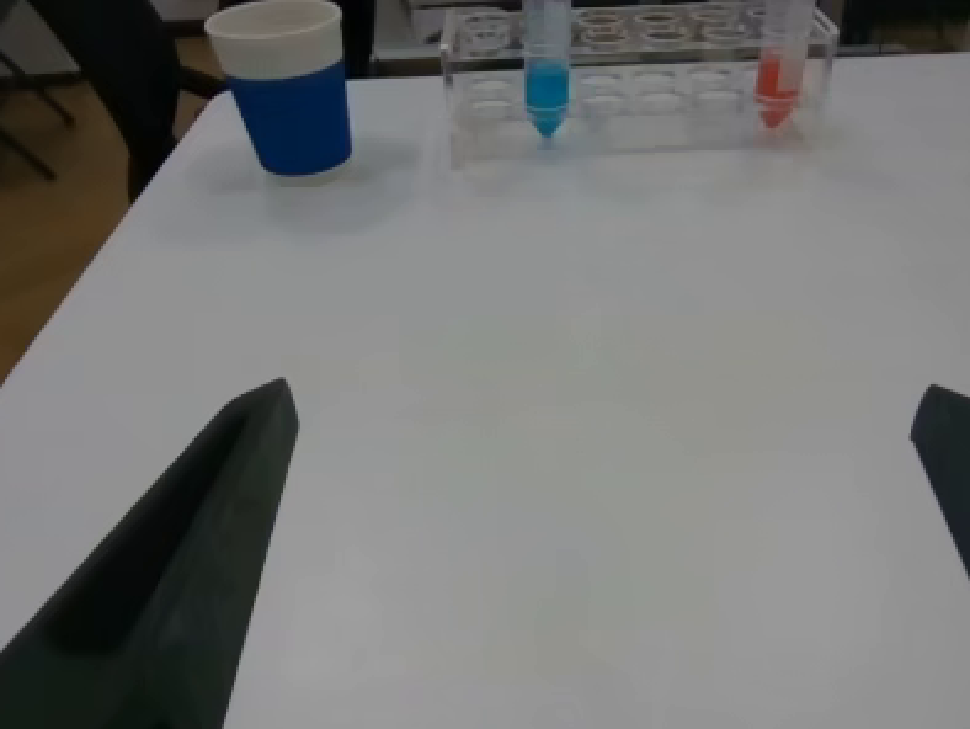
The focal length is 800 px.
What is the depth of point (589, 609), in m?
0.27
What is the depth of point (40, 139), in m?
2.39
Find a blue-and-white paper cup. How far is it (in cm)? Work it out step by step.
Location: (296, 109)
Endpoints: (235, 95), (343, 86)
Size in the image = sqrt((343 - 235)^2 + (95 - 86)^2) = 108 px
Physical size: about 6.3 cm
Distance = focal length * physical size / size in the image = 800 * 6.3 / 108 = 46.7 cm
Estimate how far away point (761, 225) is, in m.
0.45
